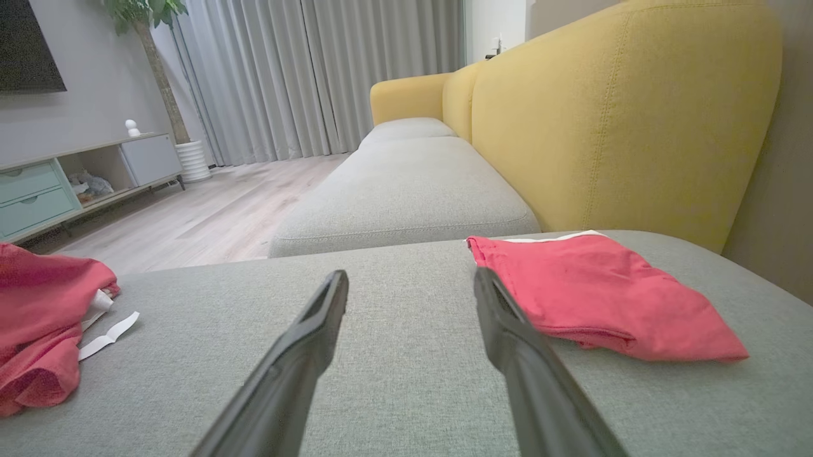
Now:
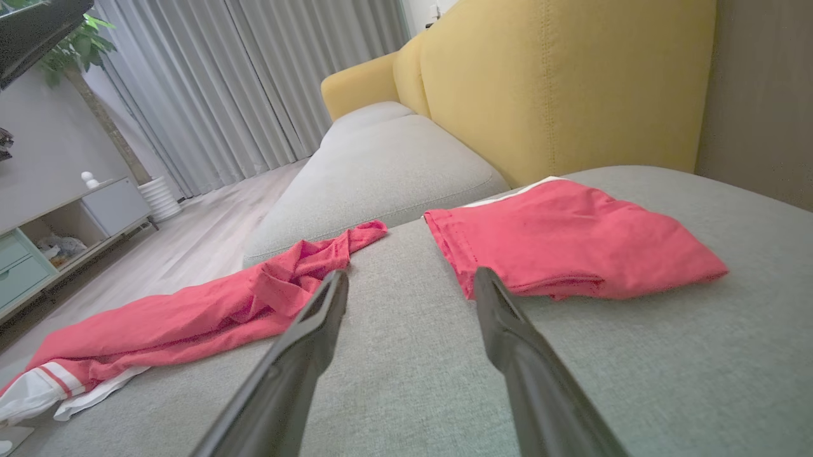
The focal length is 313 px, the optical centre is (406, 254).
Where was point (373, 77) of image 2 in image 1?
[422, 92]
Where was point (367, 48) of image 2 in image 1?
[422, 63]
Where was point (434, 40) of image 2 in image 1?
[493, 72]
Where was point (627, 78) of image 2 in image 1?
[677, 152]
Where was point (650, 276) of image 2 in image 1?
[677, 345]
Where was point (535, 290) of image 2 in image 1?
[568, 334]
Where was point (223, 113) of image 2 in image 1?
[271, 94]
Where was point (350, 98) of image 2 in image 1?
[396, 106]
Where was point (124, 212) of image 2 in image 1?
[157, 166]
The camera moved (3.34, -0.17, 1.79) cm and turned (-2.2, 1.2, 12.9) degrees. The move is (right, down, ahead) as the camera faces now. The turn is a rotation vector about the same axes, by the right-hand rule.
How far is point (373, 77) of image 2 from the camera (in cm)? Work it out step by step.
Same point in image 1: (422, 92)
Lens distortion: small
Without the rotation = (422, 92) rotated by (2.2, -1.2, -12.9) degrees = (377, 78)
Parallax in x = 377 - 373 = 4 px, too small to triangulate
Depth by eye: about 246.7 cm
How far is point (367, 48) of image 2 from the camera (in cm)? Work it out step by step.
Same point in image 1: (422, 63)
Lens distortion: small
Without the rotation = (422, 63) rotated by (2.2, -1.2, -12.9) degrees = (370, 48)
Parallax in x = 370 - 367 = 3 px, too small to triangulate
Depth by eye: about 310.2 cm
